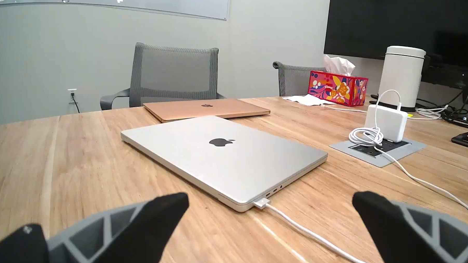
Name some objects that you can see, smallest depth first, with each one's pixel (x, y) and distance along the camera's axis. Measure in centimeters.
silver laptop: [238, 165], 36.4 cm
white power adapter: [391, 123], 58.5 cm
gold laptop: [165, 111], 61.8 cm
colorful tissue box: [347, 91], 100.0 cm
white charging cable: [432, 113], 100.3 cm
gray mesh chair: [293, 80], 118.9 cm
gray mesh chair: [159, 74], 131.6 cm

